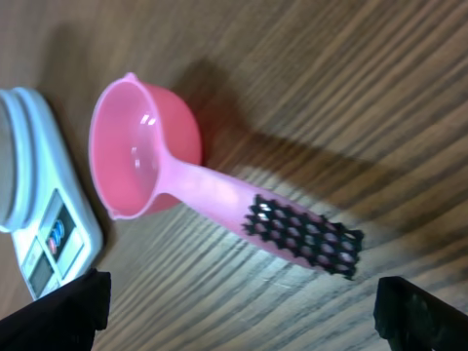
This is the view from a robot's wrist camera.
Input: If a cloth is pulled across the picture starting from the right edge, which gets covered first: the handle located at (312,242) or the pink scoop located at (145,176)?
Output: the handle
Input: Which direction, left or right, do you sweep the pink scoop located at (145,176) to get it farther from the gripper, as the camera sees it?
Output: left
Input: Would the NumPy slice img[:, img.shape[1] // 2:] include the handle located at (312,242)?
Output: yes
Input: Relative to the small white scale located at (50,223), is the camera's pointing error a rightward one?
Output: yes
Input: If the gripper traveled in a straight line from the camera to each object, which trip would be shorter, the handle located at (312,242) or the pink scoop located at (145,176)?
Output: the handle
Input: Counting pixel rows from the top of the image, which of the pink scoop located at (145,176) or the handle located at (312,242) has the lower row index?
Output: the pink scoop
